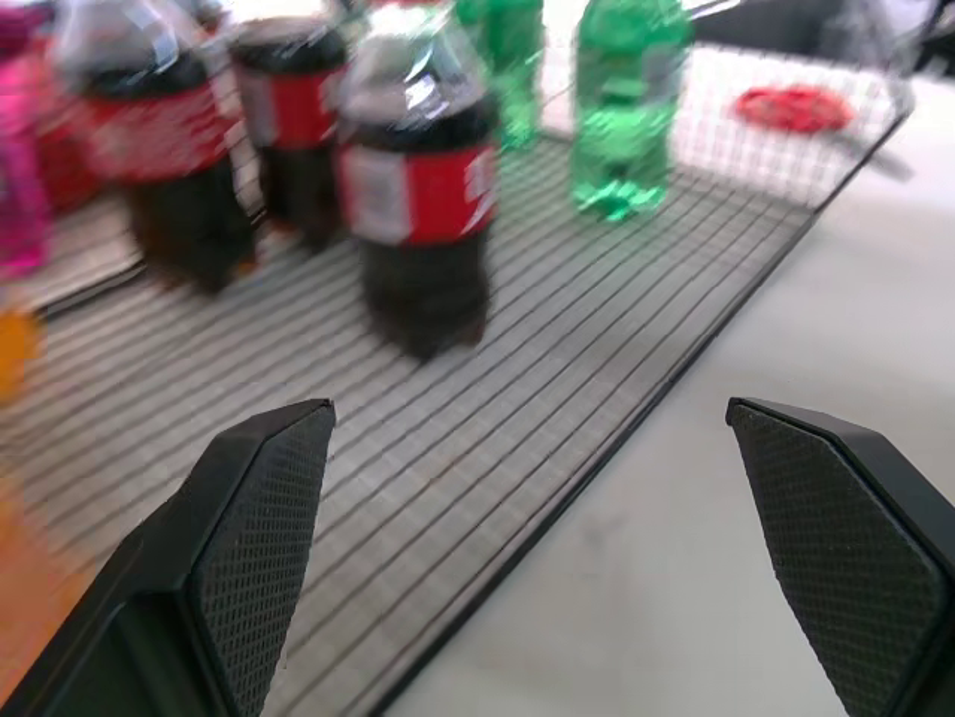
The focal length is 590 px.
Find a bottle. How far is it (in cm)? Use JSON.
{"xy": [631, 41], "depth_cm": 29.3}
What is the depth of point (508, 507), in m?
0.211
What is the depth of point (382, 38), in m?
0.202
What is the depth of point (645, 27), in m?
0.290
